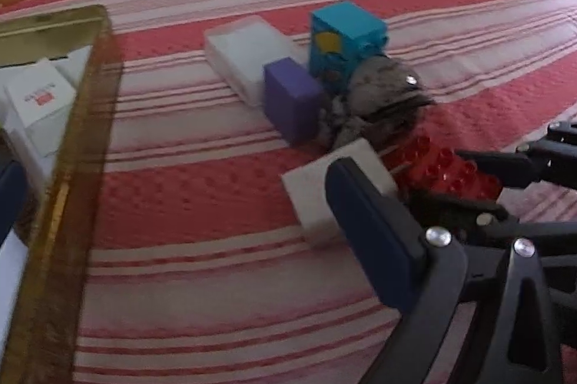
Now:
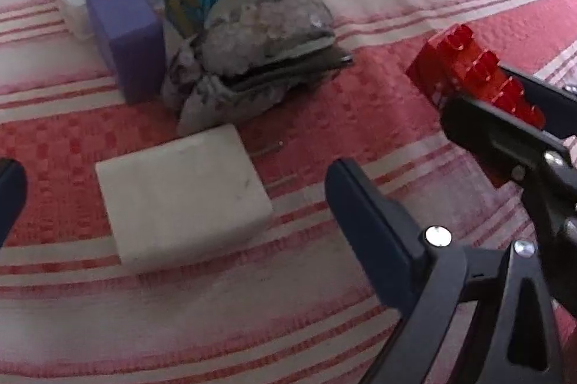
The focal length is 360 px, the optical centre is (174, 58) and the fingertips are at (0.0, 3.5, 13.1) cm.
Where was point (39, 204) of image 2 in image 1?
[236, 211]
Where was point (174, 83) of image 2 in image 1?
[329, 126]
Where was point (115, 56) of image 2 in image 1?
[293, 110]
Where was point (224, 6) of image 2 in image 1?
[359, 75]
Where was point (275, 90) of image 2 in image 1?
[389, 125]
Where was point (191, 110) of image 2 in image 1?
[343, 139]
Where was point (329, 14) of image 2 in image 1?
[418, 77]
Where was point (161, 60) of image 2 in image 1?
[316, 115]
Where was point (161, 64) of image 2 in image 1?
[316, 117]
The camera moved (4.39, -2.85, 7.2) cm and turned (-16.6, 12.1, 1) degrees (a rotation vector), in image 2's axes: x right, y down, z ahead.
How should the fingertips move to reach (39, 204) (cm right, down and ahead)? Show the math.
In image 1: (236, 211)
Lens distortion: too large to triangulate
Depth by eye ≈ 11.8 cm
Right of the camera ≈ -5.0 cm
Down from the camera ≈ 5.4 cm
Offset = (right, down, depth) - fingertips = (-5.0, 5.4, 11.8) - (0.0, 3.5, 13.1) = (-5.0, 1.9, -1.3) cm
Is that point where the fingertips would close? maybe
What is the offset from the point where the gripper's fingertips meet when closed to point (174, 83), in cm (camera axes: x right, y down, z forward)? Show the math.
In image 1: (329, 126)
Lens distortion: too large to triangulate
Depth by eye ≈ 12.5 cm
Right of the camera = (x - centre x) × depth / focal length = (174 - 174) × 12.5 / 360 = 0.0 cm
Down from the camera = (y - centre y) × depth / focal length = (83 - 58) × 12.5 / 360 = 0.9 cm
Offset = (right, down, depth) - fingertips = (0.0, 0.9, 12.5) - (0.0, 3.5, 13.1) = (0.0, -2.6, -0.6) cm
Is that point where the fingertips would close? no
